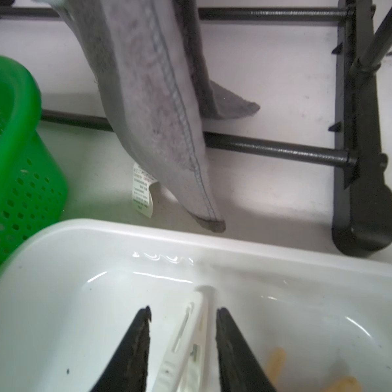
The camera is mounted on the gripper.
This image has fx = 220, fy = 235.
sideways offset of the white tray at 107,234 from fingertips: Left by 4.3 cm.
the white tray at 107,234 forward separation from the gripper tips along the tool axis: 4.0 cm.
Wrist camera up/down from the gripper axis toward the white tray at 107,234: Up.
